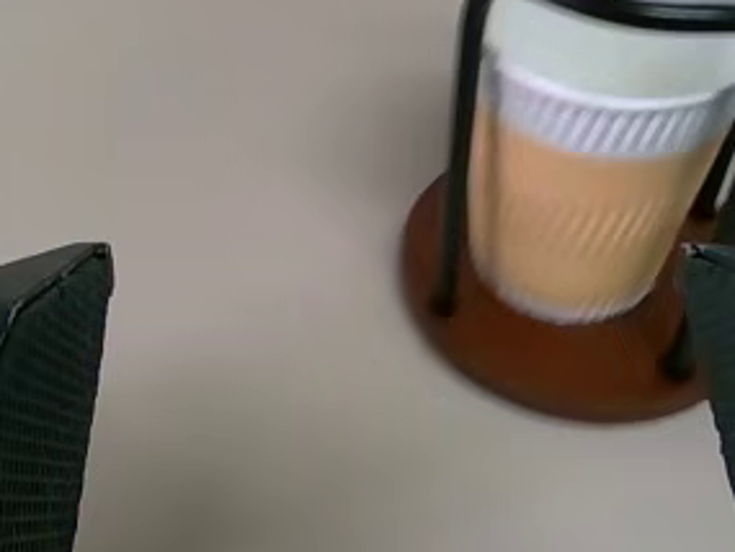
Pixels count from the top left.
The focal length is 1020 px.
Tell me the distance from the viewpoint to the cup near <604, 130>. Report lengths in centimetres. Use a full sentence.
In camera coordinates, the cup near <604, 130> has a depth of 22.4 centimetres.
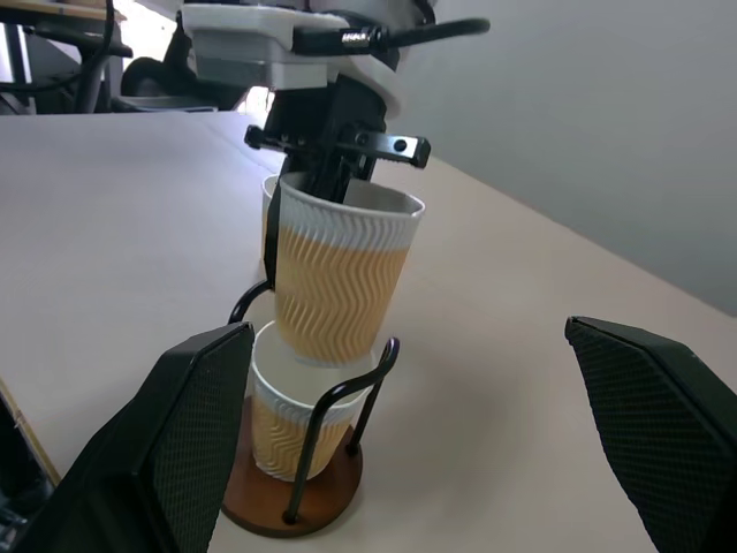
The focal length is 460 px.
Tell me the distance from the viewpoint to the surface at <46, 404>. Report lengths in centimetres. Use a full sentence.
In camera coordinates, the surface at <46, 404> has a depth of 28.9 centimetres.
